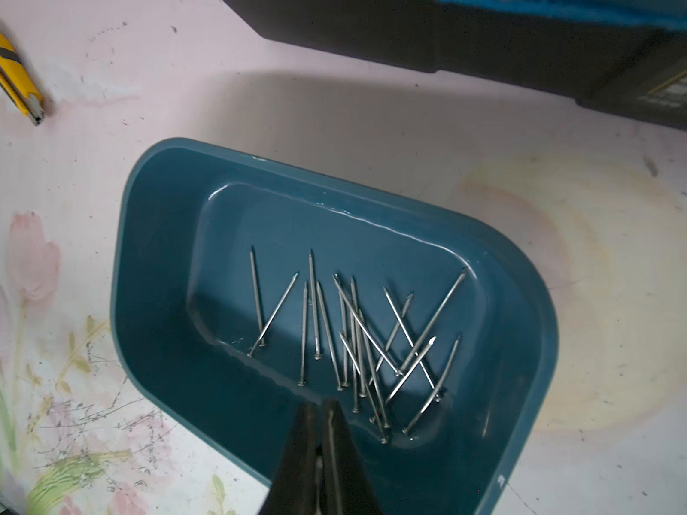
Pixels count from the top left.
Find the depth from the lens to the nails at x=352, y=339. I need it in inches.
8.1in

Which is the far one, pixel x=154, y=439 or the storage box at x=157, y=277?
pixel x=154, y=439

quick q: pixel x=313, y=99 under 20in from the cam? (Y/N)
Y

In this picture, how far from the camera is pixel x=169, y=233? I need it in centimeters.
20.9cm

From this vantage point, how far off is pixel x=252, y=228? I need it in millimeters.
222mm

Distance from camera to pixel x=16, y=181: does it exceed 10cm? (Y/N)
Y

